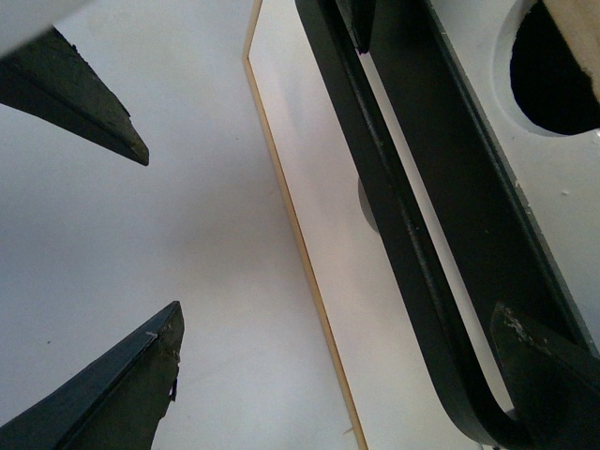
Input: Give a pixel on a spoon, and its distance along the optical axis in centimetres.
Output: Not visible.
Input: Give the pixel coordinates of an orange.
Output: Not found.
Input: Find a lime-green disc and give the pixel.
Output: Not visible.
Input: Does this frame include the handle? Yes or no?
Output: Yes.
